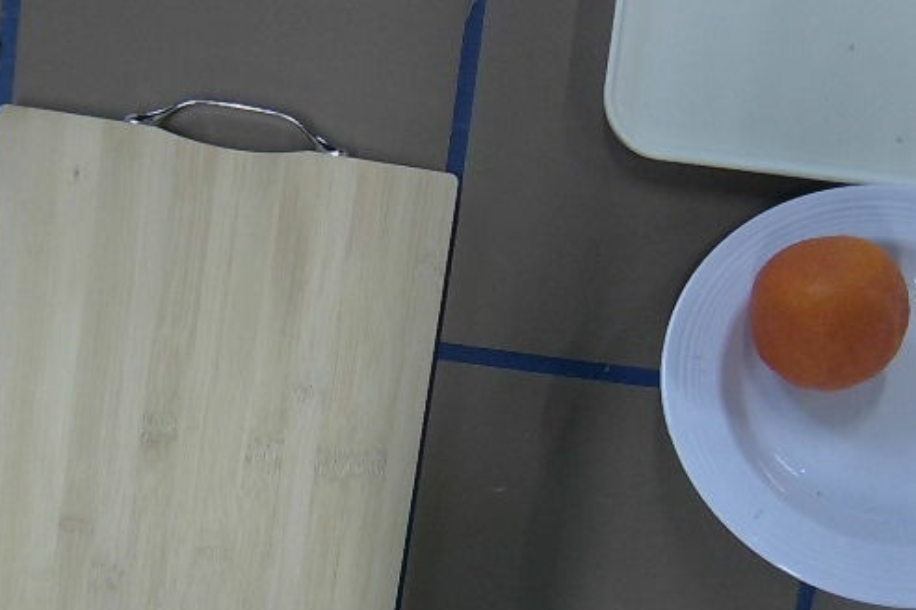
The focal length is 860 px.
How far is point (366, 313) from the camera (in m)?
0.47
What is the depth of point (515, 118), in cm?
46.7
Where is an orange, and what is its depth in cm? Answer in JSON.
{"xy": [831, 307], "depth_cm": 43.5}
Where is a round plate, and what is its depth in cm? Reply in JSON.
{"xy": [863, 488], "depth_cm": 49.8}
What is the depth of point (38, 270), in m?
0.46
